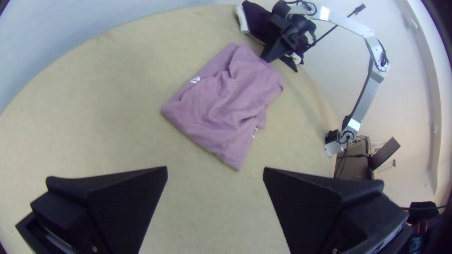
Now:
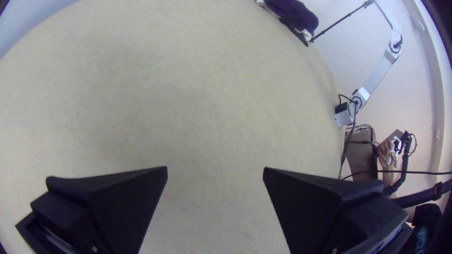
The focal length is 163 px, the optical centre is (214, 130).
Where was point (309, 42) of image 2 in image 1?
[298, 65]
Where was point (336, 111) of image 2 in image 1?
[326, 141]
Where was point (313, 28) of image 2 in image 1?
[303, 50]
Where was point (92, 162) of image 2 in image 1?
hidden
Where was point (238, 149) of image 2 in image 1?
[216, 219]
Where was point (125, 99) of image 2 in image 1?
hidden
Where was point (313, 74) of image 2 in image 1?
[301, 106]
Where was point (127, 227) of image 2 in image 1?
on the gripper
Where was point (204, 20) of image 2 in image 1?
[179, 77]
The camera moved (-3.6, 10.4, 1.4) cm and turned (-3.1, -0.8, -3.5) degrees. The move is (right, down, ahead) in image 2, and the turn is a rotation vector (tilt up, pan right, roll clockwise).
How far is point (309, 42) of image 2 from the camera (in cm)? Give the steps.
In image 1: (298, 65)
Lens distortion: too large to triangulate
Estimated depth ~ 57.2 cm
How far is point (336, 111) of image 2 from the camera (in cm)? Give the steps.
In image 1: (326, 141)
Lens distortion: too large to triangulate
Estimated depth ~ 46.4 cm
